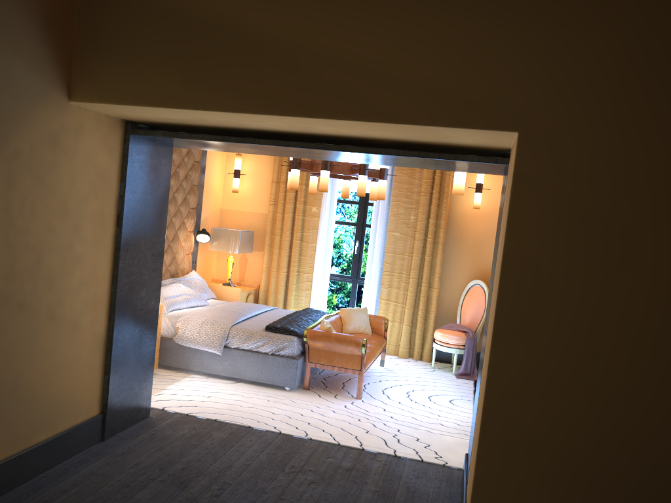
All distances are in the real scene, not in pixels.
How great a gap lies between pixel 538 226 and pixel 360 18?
4.48 feet

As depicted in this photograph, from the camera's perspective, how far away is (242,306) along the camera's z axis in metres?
6.54

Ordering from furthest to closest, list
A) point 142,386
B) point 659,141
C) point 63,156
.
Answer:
point 142,386 → point 63,156 → point 659,141

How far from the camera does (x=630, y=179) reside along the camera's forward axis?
2.67 metres

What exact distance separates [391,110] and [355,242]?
524cm

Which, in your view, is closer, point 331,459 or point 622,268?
point 622,268

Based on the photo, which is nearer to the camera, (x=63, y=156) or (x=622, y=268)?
(x=622, y=268)

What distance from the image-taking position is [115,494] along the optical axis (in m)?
3.31

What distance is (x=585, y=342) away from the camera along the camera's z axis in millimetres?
2749

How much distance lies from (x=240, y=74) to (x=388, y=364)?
15.7 ft

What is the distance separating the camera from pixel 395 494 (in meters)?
3.71

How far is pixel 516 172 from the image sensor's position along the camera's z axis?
2.79 m

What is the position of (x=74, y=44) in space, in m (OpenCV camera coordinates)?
(-1.49, -1.25, 3.31)

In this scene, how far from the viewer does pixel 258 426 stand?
460cm

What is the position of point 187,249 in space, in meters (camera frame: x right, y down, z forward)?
(-1.86, -0.17, 7.30)

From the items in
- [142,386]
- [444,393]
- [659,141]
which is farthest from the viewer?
[444,393]

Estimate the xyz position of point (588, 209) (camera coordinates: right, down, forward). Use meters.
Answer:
(1.18, -0.26, 2.72)

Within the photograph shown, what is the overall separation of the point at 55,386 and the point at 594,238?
10.3 feet

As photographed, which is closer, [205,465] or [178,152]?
[205,465]

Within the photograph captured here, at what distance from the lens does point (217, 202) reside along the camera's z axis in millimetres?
8164

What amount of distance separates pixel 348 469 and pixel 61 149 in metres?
2.74

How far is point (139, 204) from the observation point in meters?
4.08

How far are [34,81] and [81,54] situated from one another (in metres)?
0.36
